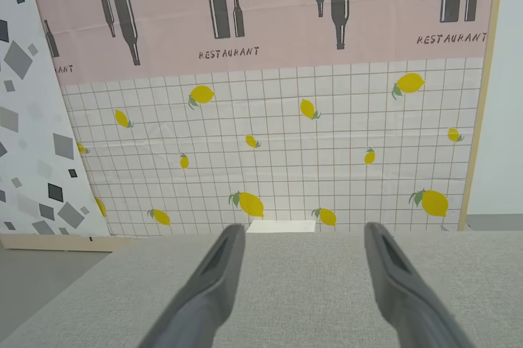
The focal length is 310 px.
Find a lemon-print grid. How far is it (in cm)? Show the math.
Pixel: (305, 172)
Edge pixels: (84, 158), (470, 143)
Apparent span = sqrt((470 - 84)^2 + (158 - 143)^2) = 386 px
Real span ≈ 125.8 cm
Depth = focal length * real span / apparent span = 310 * 125.8 / 386 = 101.0 cm
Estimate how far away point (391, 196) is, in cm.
97.2
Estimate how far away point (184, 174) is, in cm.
103.8
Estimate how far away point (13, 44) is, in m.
0.908
